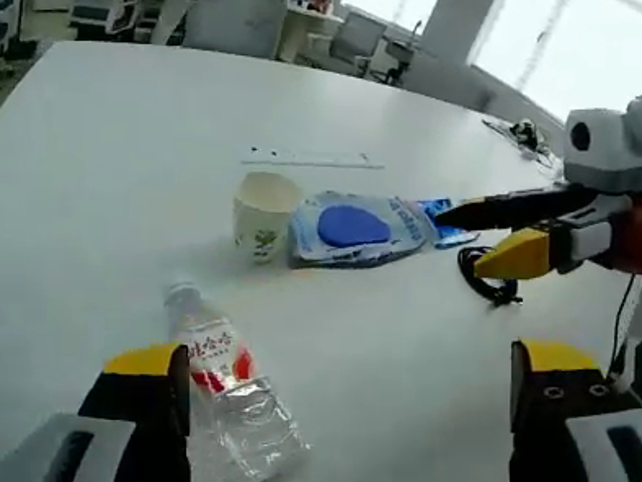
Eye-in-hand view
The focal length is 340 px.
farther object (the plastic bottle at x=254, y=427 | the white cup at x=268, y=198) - the white cup
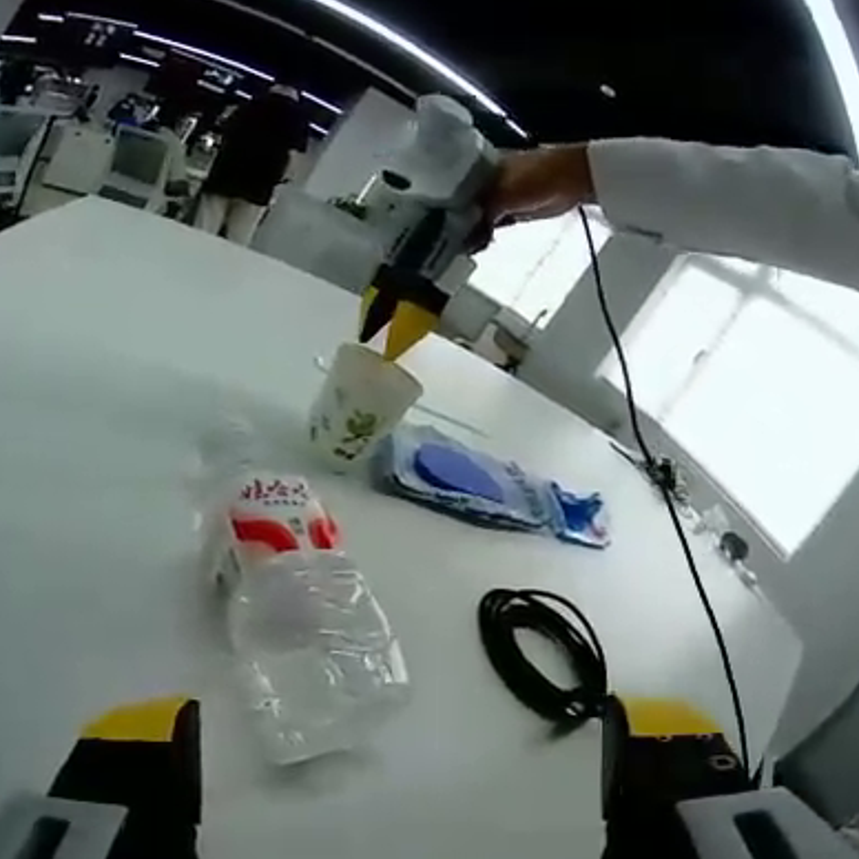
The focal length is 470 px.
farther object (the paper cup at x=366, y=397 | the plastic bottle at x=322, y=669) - the paper cup
